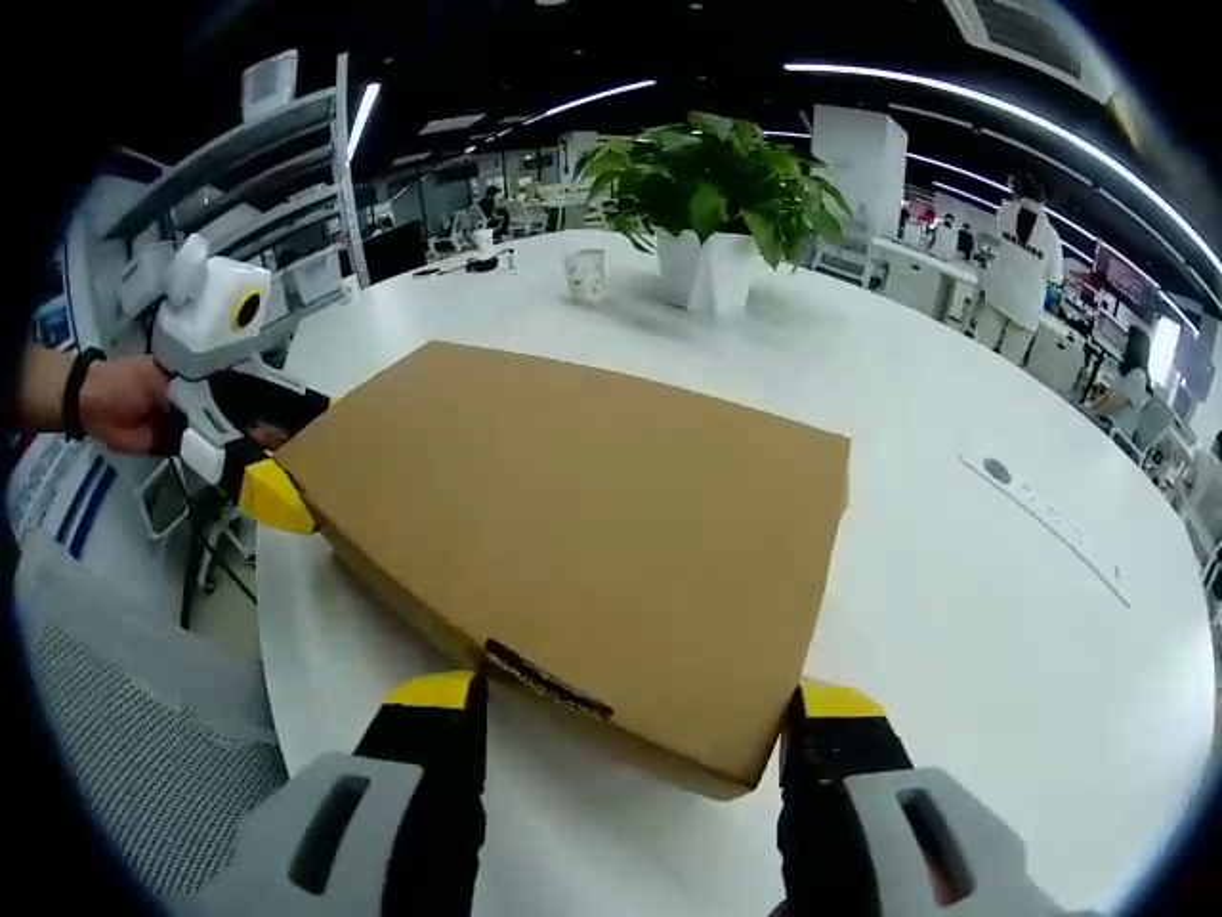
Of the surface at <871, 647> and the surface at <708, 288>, the surface at <871, 647> is lower.
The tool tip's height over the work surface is 0.062 metres.
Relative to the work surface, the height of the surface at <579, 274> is 0.049 metres.
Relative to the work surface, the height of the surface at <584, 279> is 0.041 metres.
